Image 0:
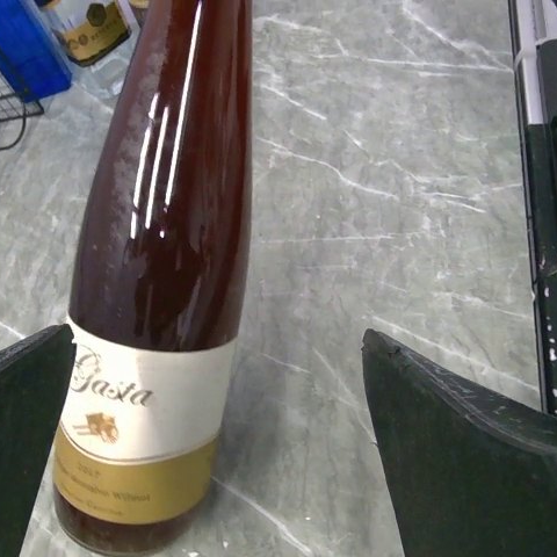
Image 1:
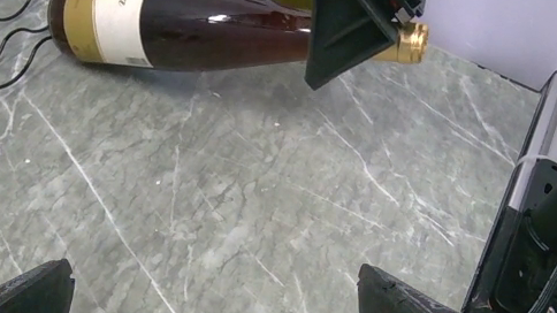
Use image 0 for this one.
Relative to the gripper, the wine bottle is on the left.
